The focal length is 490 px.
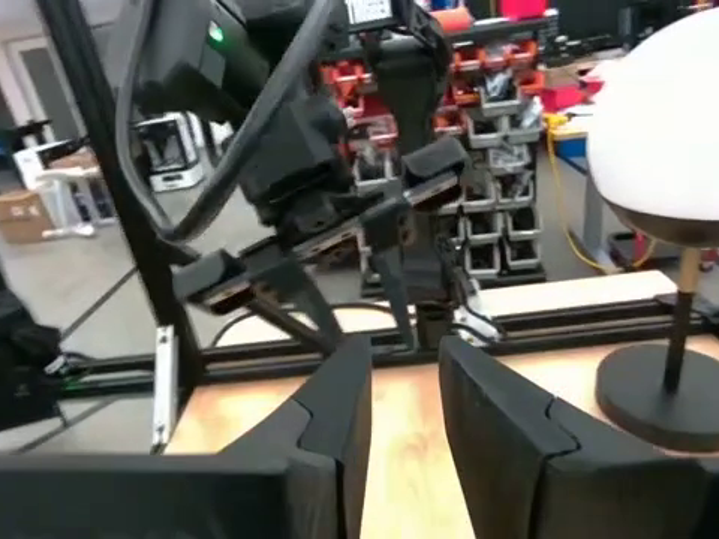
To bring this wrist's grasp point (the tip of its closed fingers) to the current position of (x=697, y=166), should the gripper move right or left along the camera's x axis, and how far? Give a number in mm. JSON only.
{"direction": "right", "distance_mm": 248}

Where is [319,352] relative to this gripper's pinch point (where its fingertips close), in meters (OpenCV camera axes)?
(-0.065, 0.097, 0.559)

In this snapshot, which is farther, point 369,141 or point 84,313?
point 84,313

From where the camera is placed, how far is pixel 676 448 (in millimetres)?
473

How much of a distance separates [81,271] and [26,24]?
2.69 metres

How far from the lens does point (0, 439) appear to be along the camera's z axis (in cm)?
193.0

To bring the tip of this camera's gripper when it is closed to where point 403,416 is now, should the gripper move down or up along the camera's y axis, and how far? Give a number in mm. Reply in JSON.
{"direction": "down", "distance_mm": 158}

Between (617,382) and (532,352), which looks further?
(532,352)

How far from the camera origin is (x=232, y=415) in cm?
62.5

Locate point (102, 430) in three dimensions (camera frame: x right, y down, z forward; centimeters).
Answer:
(-102.4, 64.2, 189.0)

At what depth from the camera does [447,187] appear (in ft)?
0.99

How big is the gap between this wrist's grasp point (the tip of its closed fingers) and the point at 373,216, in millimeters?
170

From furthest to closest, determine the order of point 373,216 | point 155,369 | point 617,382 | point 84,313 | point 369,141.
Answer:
point 84,313
point 369,141
point 155,369
point 617,382
point 373,216

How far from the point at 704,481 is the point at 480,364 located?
0.05m

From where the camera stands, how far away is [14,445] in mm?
1889

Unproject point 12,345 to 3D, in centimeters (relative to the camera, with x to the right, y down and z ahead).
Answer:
(-48.2, 10.5, 65.6)

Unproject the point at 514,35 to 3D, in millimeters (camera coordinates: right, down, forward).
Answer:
(614, -930, 1901)

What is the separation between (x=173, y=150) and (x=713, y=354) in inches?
214.08

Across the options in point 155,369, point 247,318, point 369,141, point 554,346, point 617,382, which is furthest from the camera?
point 369,141

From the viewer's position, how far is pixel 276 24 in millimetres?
279

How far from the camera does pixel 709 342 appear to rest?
60.8 cm

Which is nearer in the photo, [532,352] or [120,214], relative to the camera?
[120,214]

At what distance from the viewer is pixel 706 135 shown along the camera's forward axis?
359 mm

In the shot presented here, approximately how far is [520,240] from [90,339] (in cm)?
232.9

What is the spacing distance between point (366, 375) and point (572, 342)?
0.63m

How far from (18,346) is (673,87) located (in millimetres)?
814

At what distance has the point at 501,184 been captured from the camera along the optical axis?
2.16 metres
